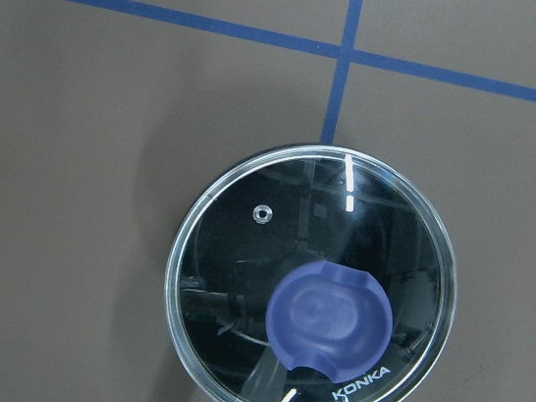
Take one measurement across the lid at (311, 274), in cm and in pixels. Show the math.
Real size ≈ 17.4 cm
Edge pixels: (167, 274), (454, 274)
Apparent size = 454 - 167 = 287 px
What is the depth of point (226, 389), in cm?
27.7
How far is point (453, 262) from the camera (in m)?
0.28
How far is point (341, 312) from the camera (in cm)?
22.9
